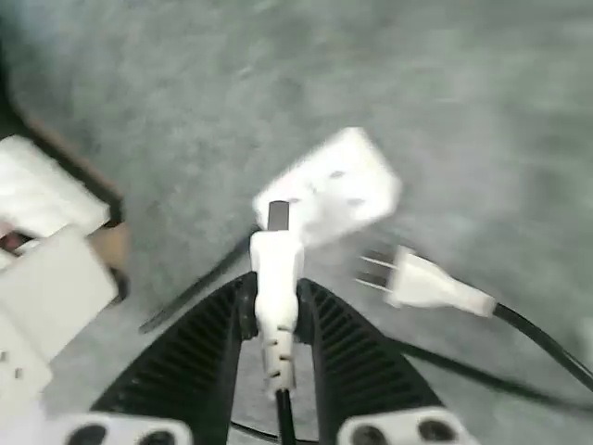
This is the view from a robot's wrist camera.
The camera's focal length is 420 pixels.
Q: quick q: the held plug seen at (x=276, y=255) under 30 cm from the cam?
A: yep
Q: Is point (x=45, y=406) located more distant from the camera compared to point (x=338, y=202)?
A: yep
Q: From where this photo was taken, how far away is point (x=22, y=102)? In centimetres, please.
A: 19.2 cm or so.
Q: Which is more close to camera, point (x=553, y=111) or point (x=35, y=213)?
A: Point (x=553, y=111) is closer.
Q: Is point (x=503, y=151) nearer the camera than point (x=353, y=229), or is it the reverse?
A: It's point (x=503, y=151).
